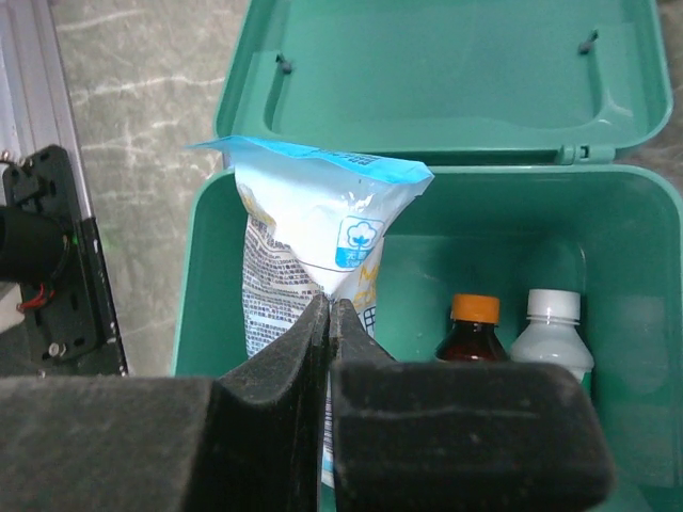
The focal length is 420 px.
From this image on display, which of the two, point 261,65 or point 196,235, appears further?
point 261,65

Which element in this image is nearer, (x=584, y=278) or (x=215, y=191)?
(x=215, y=191)

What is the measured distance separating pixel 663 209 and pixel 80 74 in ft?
1.603

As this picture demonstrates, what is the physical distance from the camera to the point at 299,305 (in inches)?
6.01

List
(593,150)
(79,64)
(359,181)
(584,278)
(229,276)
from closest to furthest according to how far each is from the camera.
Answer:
(359,181) < (593,150) < (229,276) < (584,278) < (79,64)

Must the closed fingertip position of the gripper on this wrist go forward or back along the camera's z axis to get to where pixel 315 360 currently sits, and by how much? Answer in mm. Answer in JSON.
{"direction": "back", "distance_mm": 60}

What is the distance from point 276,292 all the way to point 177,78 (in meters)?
0.313

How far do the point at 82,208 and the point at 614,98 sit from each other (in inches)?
16.29

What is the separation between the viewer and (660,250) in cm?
17.1

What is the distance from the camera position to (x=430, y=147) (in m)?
0.191

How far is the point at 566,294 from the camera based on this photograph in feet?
0.792

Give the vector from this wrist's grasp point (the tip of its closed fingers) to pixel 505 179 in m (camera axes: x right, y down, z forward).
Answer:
(0.072, -0.049, 0.035)

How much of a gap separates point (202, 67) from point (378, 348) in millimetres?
365

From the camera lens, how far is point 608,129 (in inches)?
7.26

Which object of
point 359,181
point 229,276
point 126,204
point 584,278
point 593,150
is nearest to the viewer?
point 359,181

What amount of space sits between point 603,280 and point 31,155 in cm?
48.7

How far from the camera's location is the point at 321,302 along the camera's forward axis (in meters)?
0.134

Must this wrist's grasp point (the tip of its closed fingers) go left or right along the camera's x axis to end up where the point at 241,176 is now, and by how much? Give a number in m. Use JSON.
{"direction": "left", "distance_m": 0.035}

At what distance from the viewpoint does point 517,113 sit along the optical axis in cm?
20.7

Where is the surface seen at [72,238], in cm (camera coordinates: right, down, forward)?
(-24.5, -1.3, 36.7)

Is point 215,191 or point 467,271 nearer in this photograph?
point 215,191

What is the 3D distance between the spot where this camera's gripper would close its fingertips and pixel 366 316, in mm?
11

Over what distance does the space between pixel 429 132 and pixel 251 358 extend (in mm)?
152

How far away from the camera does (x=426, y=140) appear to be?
0.199 m

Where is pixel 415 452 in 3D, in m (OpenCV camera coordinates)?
(0.005, 0.014, 0.030)

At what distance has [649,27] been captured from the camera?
0.625 ft

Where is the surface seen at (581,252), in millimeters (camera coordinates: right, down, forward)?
(148, 0, 266)
